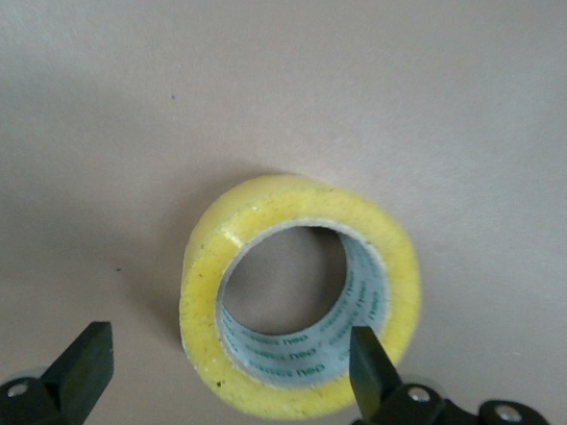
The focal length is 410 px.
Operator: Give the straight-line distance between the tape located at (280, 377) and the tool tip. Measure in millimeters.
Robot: Around 37 mm, I'd say.
